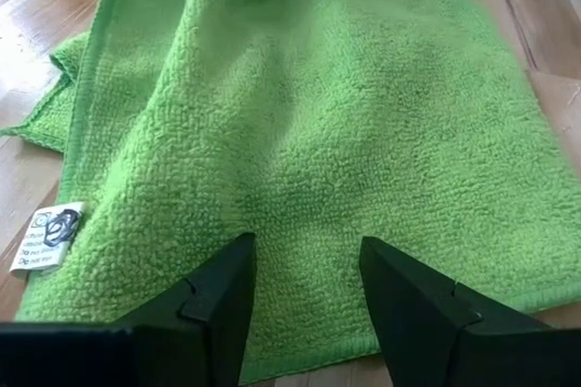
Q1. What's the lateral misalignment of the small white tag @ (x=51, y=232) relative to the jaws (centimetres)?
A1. Left by 8.4 cm

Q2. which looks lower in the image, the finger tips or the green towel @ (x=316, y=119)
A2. The finger tips

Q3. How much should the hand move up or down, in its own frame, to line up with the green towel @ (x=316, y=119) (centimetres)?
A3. Up by 3.5 cm

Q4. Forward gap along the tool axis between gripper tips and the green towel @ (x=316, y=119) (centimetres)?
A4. Approx. 4.4 cm

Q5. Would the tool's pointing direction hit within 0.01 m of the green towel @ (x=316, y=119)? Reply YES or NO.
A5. NO

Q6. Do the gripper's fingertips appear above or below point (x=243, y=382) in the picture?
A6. Above

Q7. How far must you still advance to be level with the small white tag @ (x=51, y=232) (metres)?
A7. Approx. 0.006 m

